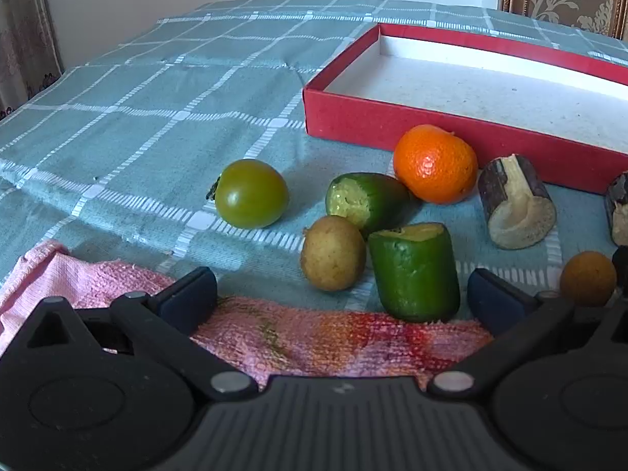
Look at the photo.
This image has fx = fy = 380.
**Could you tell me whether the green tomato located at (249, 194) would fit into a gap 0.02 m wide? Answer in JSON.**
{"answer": false}

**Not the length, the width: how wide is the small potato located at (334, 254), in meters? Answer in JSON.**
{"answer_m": 0.025}

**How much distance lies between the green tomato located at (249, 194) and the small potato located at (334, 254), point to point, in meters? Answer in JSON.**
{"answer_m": 0.052}

